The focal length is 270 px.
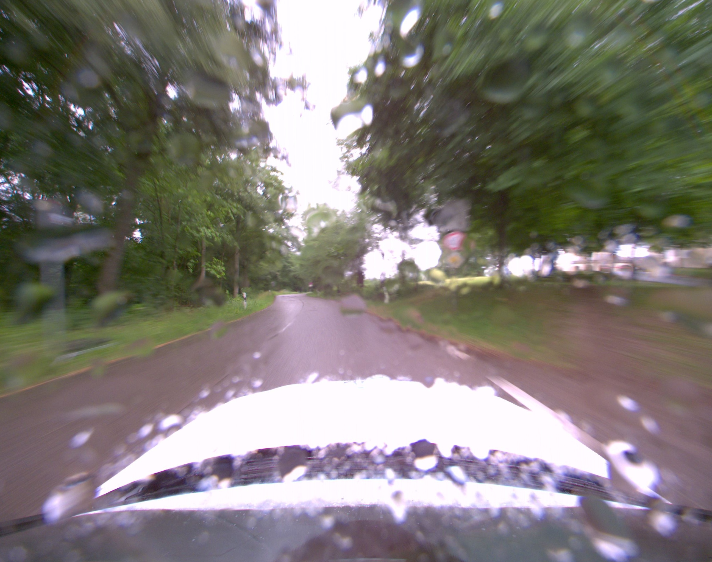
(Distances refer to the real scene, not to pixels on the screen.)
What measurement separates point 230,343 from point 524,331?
7.06 meters

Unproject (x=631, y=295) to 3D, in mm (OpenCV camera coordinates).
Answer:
(6722, 384, 6633)

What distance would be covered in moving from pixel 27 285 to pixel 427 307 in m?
13.7

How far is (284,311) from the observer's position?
14.2m

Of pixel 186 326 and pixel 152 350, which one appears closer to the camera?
pixel 152 350

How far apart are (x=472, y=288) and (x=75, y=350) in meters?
11.6

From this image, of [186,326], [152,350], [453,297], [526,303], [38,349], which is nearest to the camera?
[38,349]

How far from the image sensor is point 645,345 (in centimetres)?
476

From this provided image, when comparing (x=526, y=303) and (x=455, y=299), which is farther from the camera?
(x=455, y=299)

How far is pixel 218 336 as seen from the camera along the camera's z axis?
758cm

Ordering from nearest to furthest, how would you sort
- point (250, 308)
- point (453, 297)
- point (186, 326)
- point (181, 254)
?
point (186, 326)
point (453, 297)
point (250, 308)
point (181, 254)

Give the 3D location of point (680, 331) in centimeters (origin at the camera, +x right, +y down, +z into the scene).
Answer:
(585, 94, 487)

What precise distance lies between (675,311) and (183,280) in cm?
2200

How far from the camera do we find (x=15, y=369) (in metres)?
4.23

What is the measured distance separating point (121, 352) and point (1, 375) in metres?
1.76

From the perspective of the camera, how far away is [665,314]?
5.38 metres

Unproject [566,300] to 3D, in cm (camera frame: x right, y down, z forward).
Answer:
(532, 55, 691)

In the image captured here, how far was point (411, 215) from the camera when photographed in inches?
393

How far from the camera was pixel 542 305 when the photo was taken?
6927 mm

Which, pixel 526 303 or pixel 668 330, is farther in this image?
pixel 526 303

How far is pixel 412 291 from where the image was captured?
1647 centimetres

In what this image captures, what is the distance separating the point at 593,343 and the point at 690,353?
121 cm

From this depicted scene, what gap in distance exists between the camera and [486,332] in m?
6.45
